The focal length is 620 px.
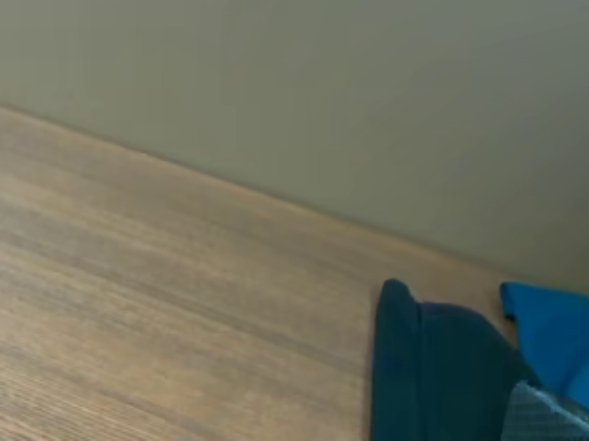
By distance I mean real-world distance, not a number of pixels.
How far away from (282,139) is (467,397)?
0.29 metres

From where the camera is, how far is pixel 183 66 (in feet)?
1.92

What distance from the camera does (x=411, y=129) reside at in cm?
58.9

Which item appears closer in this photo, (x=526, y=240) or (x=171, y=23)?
(x=171, y=23)

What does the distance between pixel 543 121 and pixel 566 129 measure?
20 millimetres

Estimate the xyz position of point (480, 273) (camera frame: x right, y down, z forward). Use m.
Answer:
(0.176, 0.050, 0.627)

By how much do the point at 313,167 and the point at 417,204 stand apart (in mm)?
106

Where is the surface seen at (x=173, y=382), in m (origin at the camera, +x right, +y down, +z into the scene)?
(-0.072, 0.095, 0.366)

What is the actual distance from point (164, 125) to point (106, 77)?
7.5 centimetres

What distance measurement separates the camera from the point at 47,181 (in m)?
0.52

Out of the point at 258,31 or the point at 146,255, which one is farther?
the point at 258,31

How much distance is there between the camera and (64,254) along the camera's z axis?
0.44m

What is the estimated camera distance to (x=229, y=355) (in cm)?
40.3

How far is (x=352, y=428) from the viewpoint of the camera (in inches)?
15.07

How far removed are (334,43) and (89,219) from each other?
0.872ft

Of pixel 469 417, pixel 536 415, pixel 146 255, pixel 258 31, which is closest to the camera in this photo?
pixel 536 415

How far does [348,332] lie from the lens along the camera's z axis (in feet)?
1.53

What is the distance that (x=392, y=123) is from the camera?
589mm

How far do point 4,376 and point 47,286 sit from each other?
0.09m

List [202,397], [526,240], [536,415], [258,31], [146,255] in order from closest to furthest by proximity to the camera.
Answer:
[536,415] → [202,397] → [146,255] → [258,31] → [526,240]

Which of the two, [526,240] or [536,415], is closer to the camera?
[536,415]

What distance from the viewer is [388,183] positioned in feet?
2.02

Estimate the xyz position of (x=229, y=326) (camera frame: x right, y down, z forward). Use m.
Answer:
(-0.046, 0.072, 0.429)
